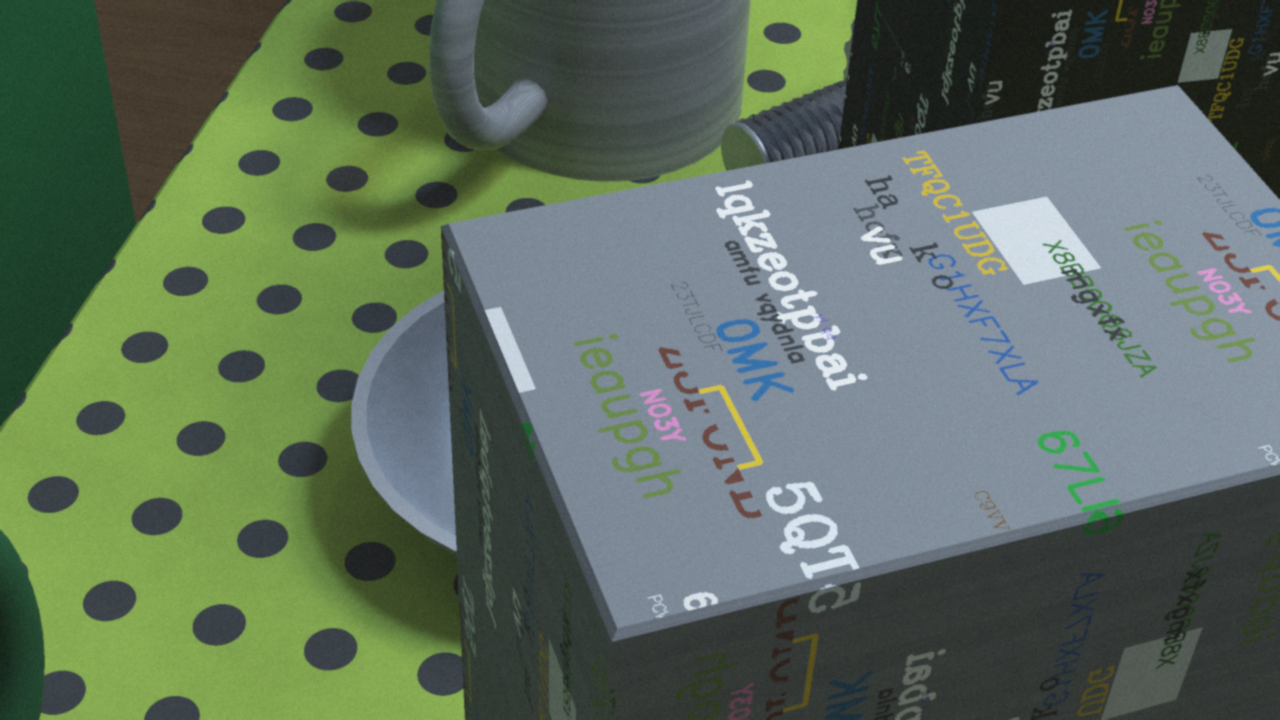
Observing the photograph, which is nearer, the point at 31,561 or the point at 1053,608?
the point at 1053,608

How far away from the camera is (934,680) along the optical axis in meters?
0.21

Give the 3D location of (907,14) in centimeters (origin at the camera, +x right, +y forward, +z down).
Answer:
(4.9, 36.0, -6.3)

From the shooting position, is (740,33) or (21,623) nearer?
(21,623)

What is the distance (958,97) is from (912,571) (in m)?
0.16

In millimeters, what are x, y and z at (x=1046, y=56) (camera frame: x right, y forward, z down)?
(67, 325, -50)

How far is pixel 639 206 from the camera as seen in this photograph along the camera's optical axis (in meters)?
0.23

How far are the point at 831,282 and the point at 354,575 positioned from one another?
0.20m

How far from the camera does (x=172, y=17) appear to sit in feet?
6.31

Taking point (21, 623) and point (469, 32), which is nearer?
point (21, 623)

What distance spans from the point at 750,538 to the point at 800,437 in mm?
15

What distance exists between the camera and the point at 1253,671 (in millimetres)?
234

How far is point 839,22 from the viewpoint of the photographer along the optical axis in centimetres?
54.5

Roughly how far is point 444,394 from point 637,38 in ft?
0.33

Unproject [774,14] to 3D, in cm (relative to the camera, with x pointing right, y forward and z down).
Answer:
(3.7, 54.6, -9.6)

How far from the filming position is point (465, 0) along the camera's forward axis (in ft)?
1.40

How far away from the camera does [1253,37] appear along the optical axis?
332mm

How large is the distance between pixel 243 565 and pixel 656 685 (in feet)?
0.72

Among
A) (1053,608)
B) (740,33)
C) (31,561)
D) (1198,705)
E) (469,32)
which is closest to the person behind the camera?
(1053,608)

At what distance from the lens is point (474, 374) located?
230 mm

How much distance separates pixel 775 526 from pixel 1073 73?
0.515 ft

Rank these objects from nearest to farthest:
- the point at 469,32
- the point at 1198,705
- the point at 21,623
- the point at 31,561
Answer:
the point at 1198,705
the point at 21,623
the point at 31,561
the point at 469,32

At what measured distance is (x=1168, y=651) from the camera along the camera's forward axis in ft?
0.73
